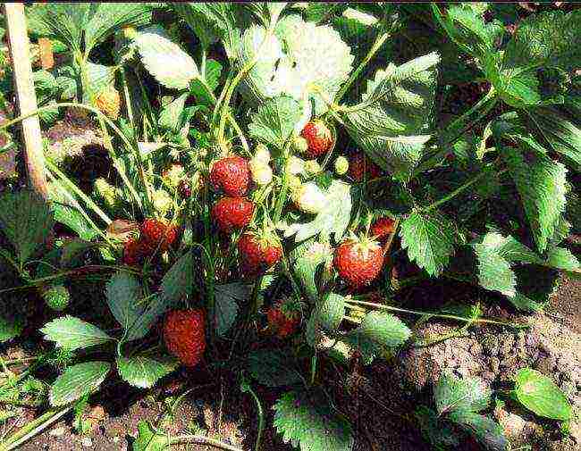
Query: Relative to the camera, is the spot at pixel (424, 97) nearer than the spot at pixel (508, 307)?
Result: yes
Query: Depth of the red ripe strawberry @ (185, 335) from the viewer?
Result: Its depth is about 62.2 cm.
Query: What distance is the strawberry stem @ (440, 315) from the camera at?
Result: 68.2 cm, roughly.
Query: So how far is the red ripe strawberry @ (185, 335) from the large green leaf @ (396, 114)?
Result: They're about 19.0 cm apart.
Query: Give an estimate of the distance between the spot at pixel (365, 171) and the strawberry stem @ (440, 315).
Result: Around 11.5 cm, point to point.
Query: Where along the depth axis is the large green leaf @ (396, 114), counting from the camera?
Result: Roughly 60.0 cm.
